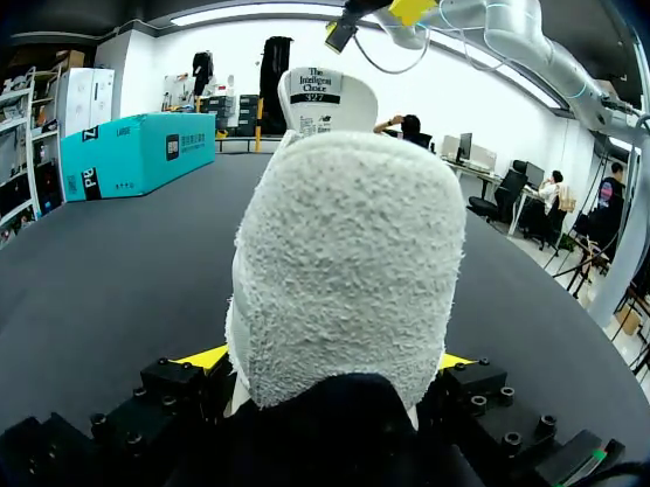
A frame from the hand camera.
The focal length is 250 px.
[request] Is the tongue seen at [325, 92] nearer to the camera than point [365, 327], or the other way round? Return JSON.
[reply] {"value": "point [365, 327]"}
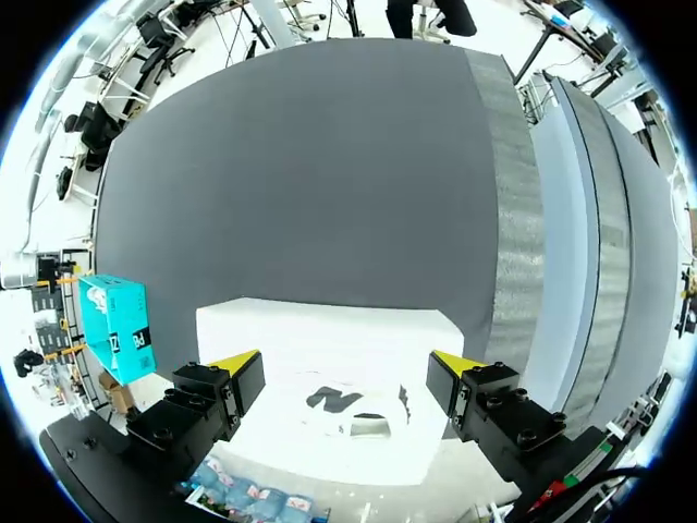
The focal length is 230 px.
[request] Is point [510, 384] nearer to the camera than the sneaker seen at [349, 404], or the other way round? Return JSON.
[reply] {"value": "point [510, 384]"}
